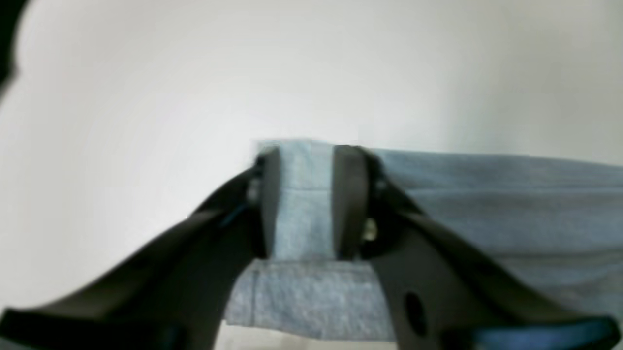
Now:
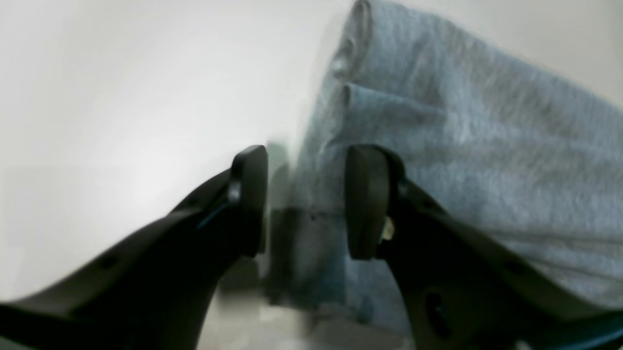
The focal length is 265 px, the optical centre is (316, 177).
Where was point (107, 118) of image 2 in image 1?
[148, 229]
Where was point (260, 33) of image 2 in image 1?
[224, 167]
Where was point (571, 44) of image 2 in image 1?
[438, 118]
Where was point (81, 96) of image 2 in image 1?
[135, 220]
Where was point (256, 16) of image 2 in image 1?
[221, 158]
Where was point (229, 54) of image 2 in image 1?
[208, 181]
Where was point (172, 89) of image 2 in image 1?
[179, 207]
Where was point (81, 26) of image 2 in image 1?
[135, 185]
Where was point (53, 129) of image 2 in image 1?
[122, 239]
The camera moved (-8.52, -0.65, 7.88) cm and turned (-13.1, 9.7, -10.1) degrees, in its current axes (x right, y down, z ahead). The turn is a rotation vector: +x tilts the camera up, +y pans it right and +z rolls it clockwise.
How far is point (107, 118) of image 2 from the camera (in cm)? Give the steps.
Same point in image 1: (148, 229)
Lens distortion: small
Without the rotation = (148, 229) rotated by (13.1, -9.7, 10.1) degrees = (76, 132)
Parallax in x = 76 − 107 = -31 px
Pixels from centre = 76 − 316 = -240 px
Depth = (focal length × move right − pixels from centre × move ahead) ÷ parallax = (265 × (-8.52) − (-240) × 7.88) ÷ (-31) = (-2257.8 − (-1891.2)) ÷ (-31) = -366.6 ÷ (-31) = 11.8 cm
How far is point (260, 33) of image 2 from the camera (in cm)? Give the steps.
Same point in image 1: (224, 167)
Lens distortion: small
Without the rotation = (224, 167) rotated by (13.1, -9.7, 10.1) degrees = (174, 79)
Parallax in x = 174 − 260 = -86 px
Pixels from centre = 174 − 316 = -142 px
Depth = (focal length × move right − pixels from centre × move ahead) ÷ parallax = (265 × (-8.52) − (-142) × 7.88) ÷ (-86) = (-2257.8 − (-1118.96)) ÷ (-86) = -1138.84 ÷ (-86) = 13.2 cm
